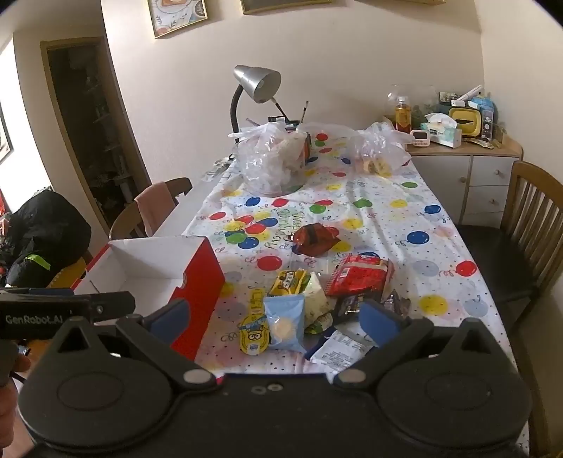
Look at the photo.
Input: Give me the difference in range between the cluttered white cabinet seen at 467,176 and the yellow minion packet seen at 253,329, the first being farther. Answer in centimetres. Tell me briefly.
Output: That's about 41.9 centimeters.
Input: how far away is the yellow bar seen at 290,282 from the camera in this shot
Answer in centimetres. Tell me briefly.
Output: Somewhere near 41.3 centimeters.
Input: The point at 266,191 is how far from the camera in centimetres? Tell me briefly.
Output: Estimated at 74.6 centimeters.
